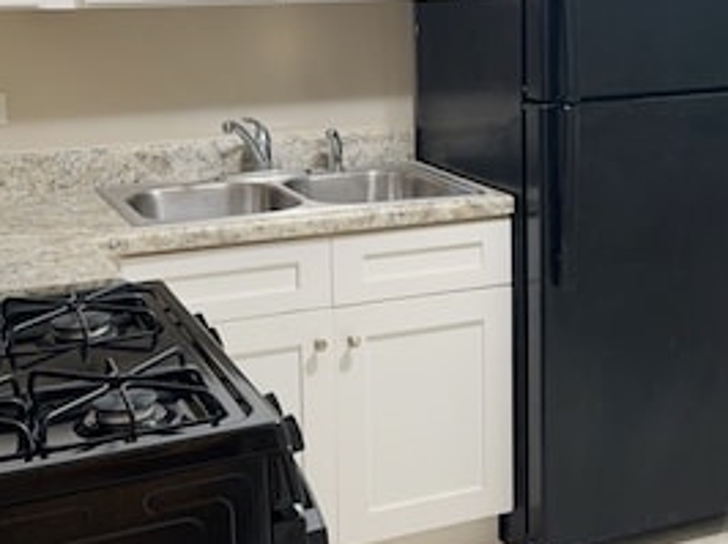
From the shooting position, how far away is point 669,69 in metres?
2.74

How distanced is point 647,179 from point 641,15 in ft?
1.27

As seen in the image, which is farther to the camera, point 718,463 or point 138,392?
point 718,463

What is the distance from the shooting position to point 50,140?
307 centimetres

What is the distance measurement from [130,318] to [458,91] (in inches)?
57.5

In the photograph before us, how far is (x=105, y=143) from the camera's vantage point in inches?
122

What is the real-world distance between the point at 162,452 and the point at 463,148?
1.84 metres

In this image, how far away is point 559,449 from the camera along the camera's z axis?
2.92m

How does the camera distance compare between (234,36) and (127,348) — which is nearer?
(127,348)

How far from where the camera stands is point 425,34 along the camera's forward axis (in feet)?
10.5

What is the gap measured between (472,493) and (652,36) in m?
1.18

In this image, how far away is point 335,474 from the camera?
2862 millimetres

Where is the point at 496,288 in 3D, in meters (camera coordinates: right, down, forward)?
(0.32, 0.04, 2.91)

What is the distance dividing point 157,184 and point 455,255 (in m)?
0.80

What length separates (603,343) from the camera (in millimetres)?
2877

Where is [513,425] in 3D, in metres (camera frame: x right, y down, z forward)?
(0.37, 0.37, 3.00)

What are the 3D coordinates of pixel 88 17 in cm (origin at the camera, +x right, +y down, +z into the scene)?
(-68, -63, 303)

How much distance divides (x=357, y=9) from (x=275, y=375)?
3.47ft

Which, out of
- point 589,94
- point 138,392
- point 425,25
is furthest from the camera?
point 425,25

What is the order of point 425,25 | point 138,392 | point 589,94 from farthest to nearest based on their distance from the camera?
point 425,25 → point 589,94 → point 138,392

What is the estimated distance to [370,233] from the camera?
276 centimetres

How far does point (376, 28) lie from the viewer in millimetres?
3264
